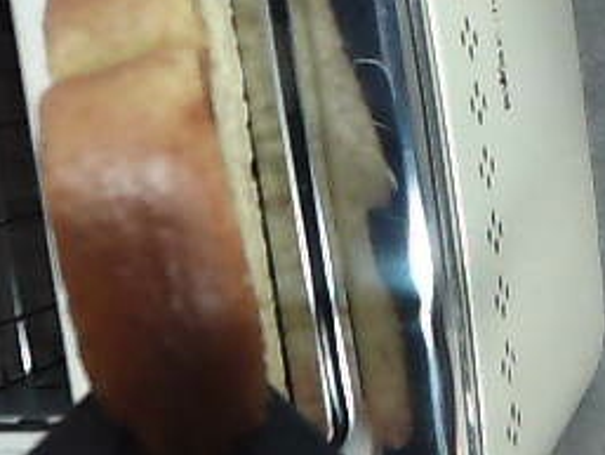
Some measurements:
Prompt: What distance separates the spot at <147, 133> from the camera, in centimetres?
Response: about 9.5 cm

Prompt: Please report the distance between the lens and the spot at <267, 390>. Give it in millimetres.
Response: about 109 mm

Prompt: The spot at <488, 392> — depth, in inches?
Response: about 8.4 in

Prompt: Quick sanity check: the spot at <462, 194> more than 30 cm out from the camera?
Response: no

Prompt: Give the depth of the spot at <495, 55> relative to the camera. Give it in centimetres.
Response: about 24.1 cm

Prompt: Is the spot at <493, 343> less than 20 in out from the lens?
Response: yes

